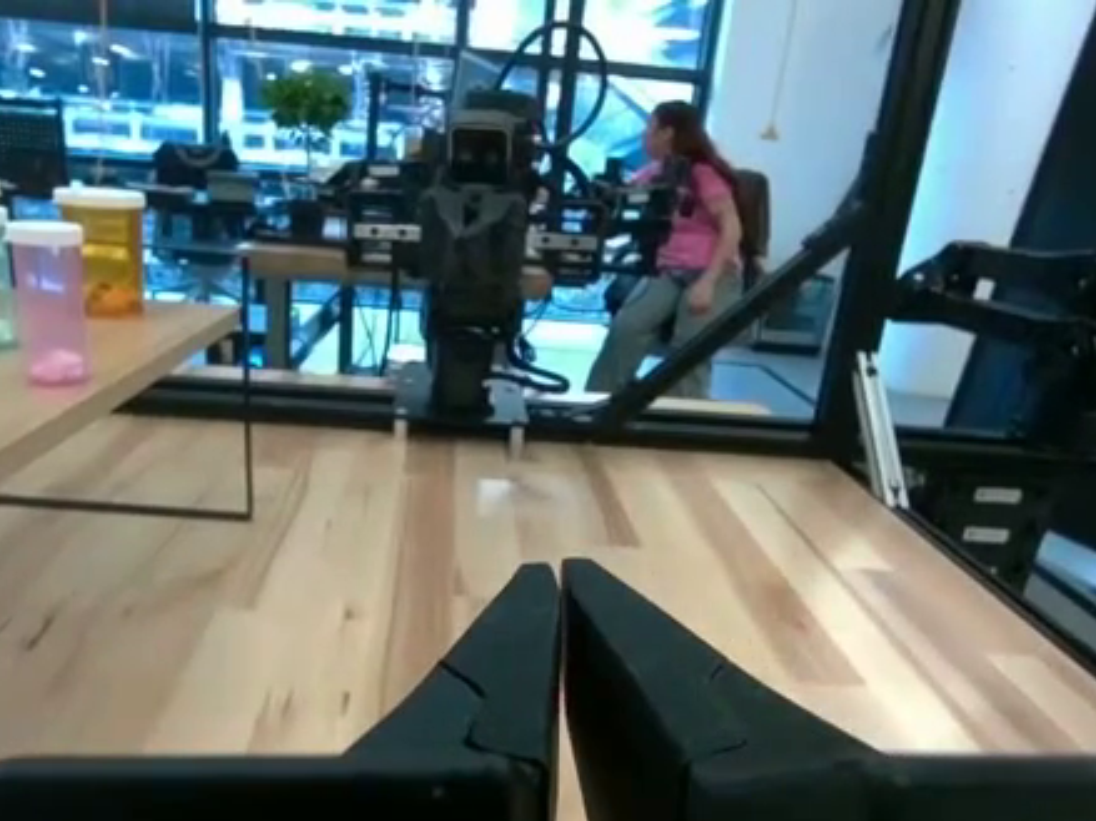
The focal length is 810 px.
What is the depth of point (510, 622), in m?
0.085
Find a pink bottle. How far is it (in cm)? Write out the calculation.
Pixel: (48, 240)
Opposite edges: (42, 223), (54, 385)
Apparent size = √((54 - 42)² + (385 - 223)²) = 162 px
Actual size ≈ 6.2 cm
Depth = focal length · actual size / apparent size = 810 · 6.2 / 162 = 31.0 cm
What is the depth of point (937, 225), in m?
3.618
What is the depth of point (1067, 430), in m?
0.791
